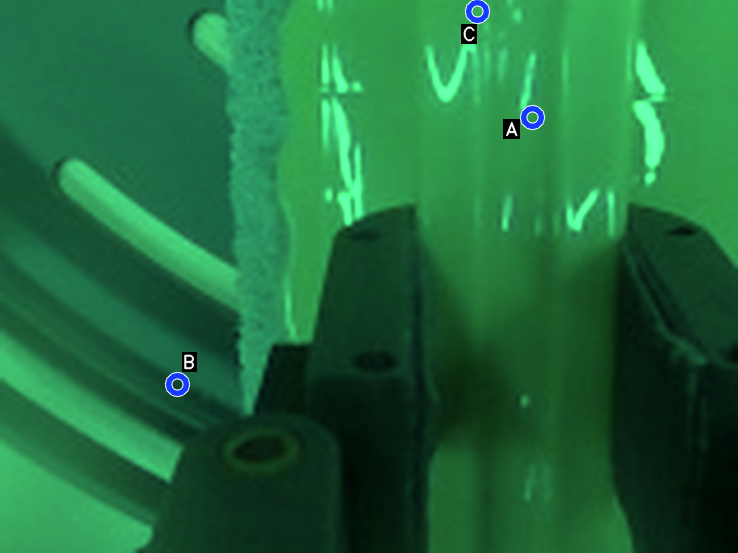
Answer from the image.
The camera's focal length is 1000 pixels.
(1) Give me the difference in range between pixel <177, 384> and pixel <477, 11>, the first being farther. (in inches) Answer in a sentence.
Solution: The distance from the camera to pixel <177, 384> exceeds that to pixel <477, 11> by 4.6 in.
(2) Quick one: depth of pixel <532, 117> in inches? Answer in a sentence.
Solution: Pixel <532, 117> appears at a camera distance of 3.7 in.
